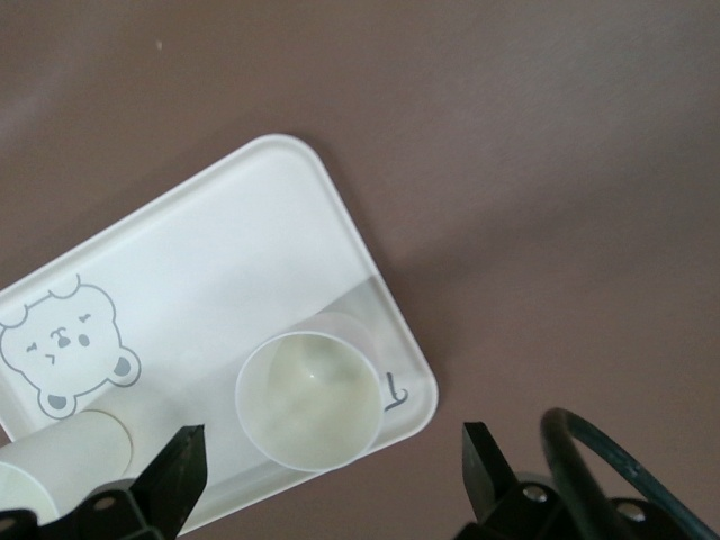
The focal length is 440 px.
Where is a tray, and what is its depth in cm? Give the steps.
Pixel: (251, 248)
Endpoints: (122, 219), (268, 496)
Apparent size = sqrt((268 - 122)**2 + (496 - 219)**2) = 313 px
Real size ~ 22.5 cm
Distance from the camera = focal length * real size / apparent size = 440 * 22.5 / 313 = 31.6 cm
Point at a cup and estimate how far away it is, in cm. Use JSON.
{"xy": [308, 398], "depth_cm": 30.5}
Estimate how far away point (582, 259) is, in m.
0.28
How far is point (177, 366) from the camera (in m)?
0.32
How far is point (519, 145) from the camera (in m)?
0.27
